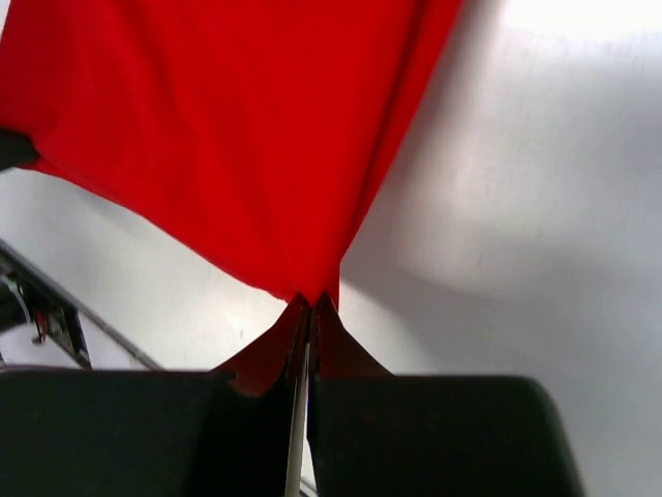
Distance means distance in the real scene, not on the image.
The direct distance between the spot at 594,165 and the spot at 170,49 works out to 18 cm.
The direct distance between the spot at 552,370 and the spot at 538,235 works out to 6 cm.
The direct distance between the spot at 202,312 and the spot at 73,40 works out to 18 cm.
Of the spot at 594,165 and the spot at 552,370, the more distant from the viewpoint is the spot at 552,370.
